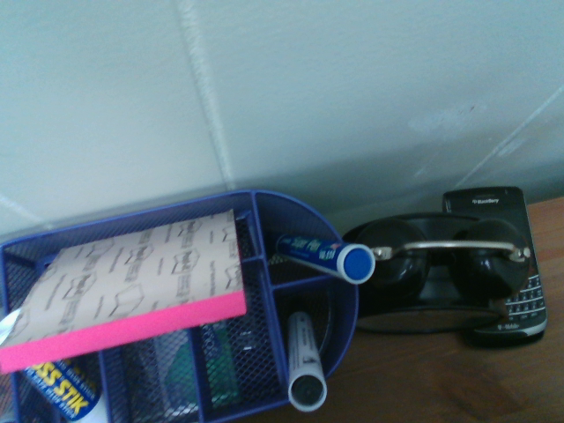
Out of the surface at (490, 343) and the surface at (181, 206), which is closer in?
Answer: surface at (181, 206)
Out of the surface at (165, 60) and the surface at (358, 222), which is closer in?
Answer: surface at (165, 60)
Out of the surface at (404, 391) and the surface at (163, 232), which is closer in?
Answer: surface at (163, 232)
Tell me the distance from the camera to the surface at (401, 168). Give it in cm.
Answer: 36.0
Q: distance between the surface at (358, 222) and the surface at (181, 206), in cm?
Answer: 20.6
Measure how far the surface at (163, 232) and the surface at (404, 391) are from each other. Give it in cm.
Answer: 20.5
